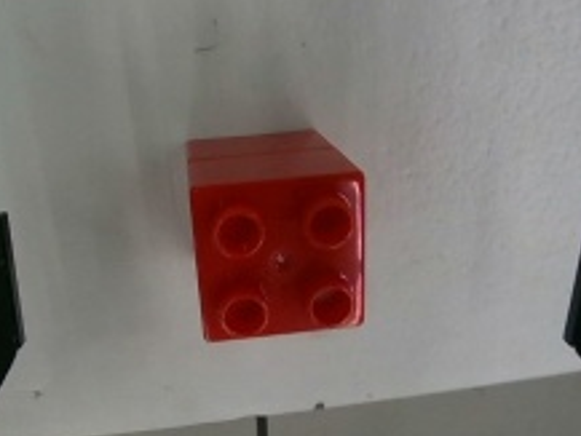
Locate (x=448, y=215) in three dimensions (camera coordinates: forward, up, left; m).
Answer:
(0.154, 0.001, -0.040)

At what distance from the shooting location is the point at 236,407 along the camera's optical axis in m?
0.161

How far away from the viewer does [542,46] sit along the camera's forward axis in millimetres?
145

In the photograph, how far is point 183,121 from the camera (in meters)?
0.132

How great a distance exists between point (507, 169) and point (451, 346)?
0.168ft

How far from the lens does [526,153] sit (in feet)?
0.503

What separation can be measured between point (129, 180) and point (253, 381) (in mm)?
65

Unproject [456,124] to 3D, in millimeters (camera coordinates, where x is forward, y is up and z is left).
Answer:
(147, 23, -40)

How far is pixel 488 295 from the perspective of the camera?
0.165m

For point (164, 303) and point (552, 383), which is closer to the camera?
point (164, 303)

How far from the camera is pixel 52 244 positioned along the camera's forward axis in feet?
0.441

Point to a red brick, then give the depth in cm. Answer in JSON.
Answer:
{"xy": [277, 236], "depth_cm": 10.4}

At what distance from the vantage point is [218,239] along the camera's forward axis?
0.099m

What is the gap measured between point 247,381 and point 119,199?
0.201 ft

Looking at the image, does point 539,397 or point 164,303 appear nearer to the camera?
point 164,303

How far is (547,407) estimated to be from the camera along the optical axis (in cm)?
20.4

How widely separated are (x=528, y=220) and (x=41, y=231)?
124 mm

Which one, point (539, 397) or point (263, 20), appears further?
point (539, 397)
